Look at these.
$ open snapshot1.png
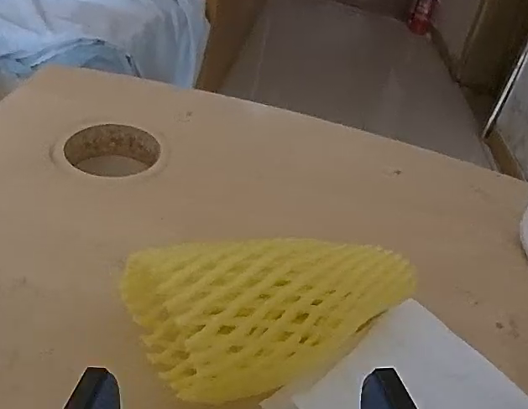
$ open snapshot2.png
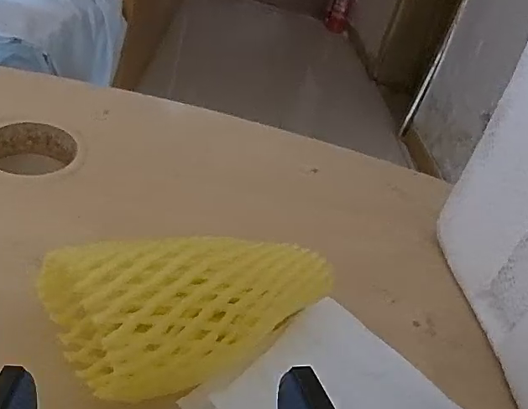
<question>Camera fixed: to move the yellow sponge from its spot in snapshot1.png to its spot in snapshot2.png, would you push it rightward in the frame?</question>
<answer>No</answer>
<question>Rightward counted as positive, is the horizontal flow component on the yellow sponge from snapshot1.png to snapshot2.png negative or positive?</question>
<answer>Negative</answer>
